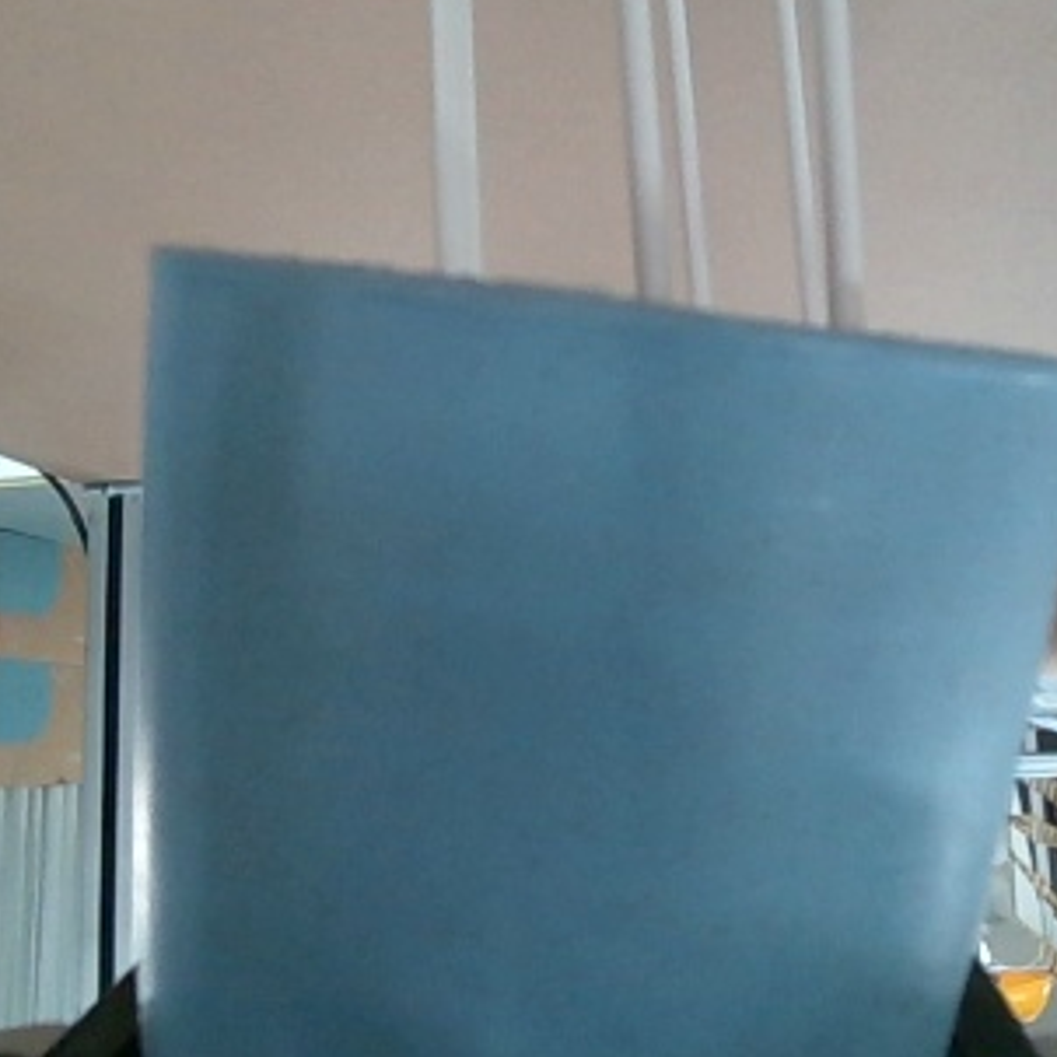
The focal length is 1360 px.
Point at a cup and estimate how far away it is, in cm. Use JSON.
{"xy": [575, 771], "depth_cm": 9.1}
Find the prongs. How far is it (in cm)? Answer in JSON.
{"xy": [827, 1], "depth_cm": 32.2}
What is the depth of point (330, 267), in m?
0.084
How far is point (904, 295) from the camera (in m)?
0.578
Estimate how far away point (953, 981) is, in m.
0.111
